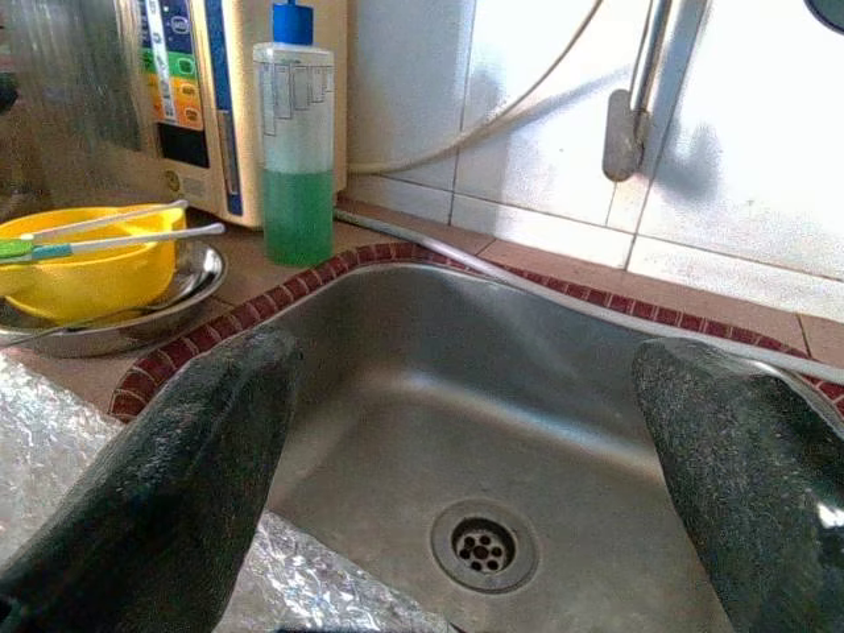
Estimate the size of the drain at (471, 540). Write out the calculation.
True size ≈ 8.5 cm
Edges: (435, 522), (531, 571)
Apparent size = √((531 − 435)² + (571 − 522)²) = 108 px
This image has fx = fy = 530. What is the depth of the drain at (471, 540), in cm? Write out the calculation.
Depth = focal length × true size ÷ apparent size = 530 × 8.5 ÷ 108 = 41.7 cm
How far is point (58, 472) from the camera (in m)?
0.23
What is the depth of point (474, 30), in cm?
49.9
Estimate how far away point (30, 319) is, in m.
0.32
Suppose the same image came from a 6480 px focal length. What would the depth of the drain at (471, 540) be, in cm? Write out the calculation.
Depth = focal length × true size ÷ apparent size = 6480 × 8.5 ÷ 108 = 510.0 cm
